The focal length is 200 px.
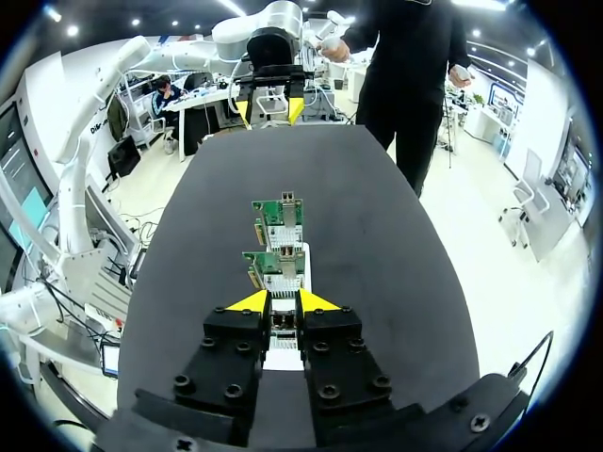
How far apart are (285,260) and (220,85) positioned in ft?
7.932

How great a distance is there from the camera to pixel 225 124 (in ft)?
8.703

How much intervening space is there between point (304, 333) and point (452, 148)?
3.300 meters

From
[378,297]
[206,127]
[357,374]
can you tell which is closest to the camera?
[357,374]

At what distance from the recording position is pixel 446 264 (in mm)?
303

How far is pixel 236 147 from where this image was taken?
66.5 centimetres

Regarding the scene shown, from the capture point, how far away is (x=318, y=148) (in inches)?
23.88

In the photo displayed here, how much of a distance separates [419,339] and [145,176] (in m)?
2.972

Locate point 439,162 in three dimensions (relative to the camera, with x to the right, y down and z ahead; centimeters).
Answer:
(182.6, -71.1, 186.9)

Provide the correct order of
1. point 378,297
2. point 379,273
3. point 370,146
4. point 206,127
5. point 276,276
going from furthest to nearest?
1. point 206,127
2. point 370,146
3. point 379,273
4. point 378,297
5. point 276,276

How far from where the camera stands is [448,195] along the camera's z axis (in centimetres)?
150.2

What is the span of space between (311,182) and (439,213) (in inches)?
59.37

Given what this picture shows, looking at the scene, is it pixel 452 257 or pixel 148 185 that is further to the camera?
pixel 148 185

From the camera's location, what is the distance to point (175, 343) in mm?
255

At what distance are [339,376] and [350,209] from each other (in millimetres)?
398

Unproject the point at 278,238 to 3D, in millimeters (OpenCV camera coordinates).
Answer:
(-18, 27, 291)

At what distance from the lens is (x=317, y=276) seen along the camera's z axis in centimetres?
32.9

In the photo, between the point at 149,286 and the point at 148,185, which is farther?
the point at 148,185

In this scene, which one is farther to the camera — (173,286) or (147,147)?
(147,147)

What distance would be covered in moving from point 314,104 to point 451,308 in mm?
2542

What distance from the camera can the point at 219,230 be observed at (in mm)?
417

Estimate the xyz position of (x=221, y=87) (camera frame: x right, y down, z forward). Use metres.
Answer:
(-0.774, -1.505, 1.785)

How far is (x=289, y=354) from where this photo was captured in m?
0.242
